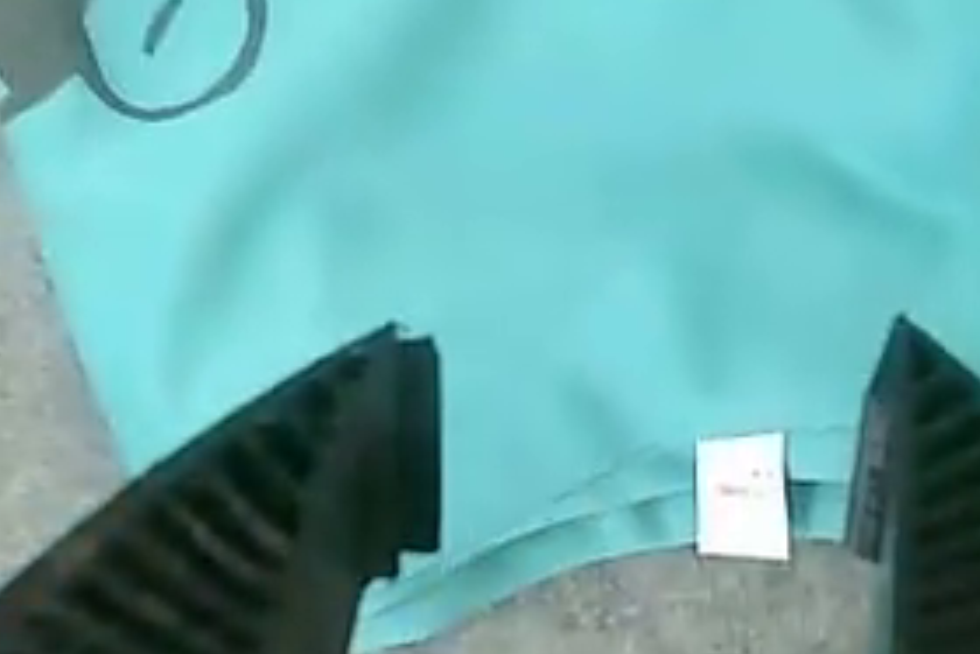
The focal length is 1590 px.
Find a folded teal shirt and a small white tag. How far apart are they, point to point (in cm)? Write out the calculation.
Folded teal shirt: at (589, 113), depth ≈ 22.5 cm
Small white tag: at (743, 494), depth ≈ 22.6 cm
Offset in the image plane ≈ 5.9 cm
Depth offset = 22.6 − 22.5 = 0.1 cm
Straight-line distance = √(offset in the image plane² + depth offset²) = √(5.9² + 0.1²) = 5.9 cm
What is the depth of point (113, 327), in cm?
23.3
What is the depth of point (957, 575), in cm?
10.3
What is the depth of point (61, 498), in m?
0.25
